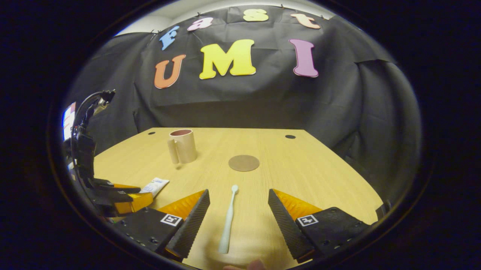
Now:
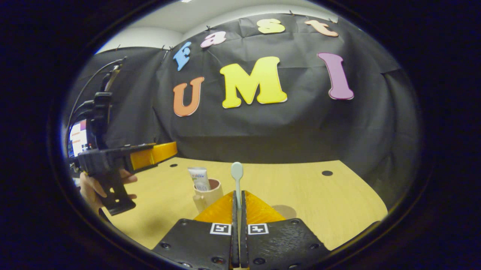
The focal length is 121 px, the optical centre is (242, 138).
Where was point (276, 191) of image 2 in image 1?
[240, 143]
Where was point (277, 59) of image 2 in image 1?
[252, 41]
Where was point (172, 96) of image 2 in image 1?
[154, 72]
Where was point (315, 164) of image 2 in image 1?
[280, 130]
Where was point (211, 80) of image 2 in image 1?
[192, 57]
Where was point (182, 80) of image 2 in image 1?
[165, 58]
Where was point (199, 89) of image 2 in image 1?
[180, 65]
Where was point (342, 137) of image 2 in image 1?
[305, 108]
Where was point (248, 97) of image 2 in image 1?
[223, 70]
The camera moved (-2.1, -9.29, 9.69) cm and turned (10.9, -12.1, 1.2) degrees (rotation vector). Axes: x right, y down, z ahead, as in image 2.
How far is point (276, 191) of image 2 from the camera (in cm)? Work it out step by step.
In image 1: (240, 143)
Lens distortion: too large to triangulate
Depth by eye: about 36.2 cm
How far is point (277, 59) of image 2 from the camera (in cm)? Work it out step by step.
In image 1: (252, 41)
Lens distortion: too large to triangulate
Depth by eye: about 50.1 cm
